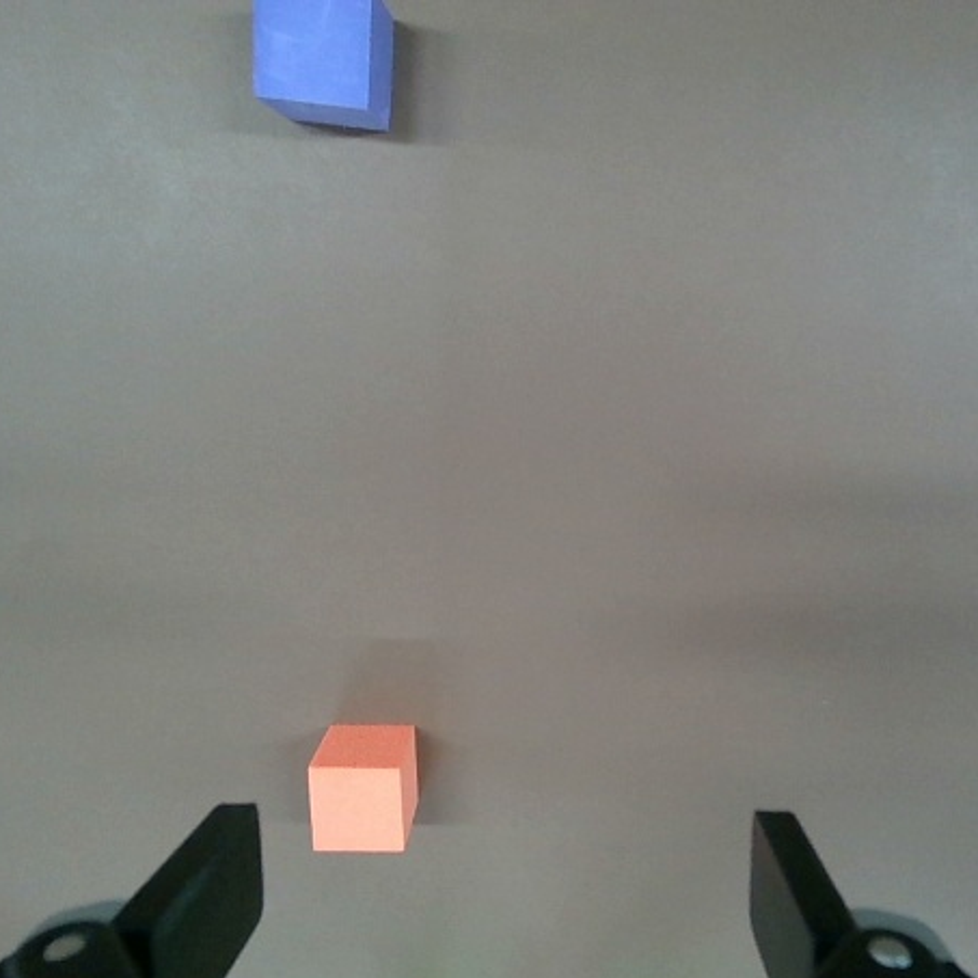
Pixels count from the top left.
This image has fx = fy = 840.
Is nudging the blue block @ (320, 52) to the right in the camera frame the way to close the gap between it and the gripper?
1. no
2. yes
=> 2. yes
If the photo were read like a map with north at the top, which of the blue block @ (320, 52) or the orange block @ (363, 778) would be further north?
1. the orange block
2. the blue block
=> 2. the blue block
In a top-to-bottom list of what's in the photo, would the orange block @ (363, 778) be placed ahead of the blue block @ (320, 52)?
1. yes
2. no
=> 2. no
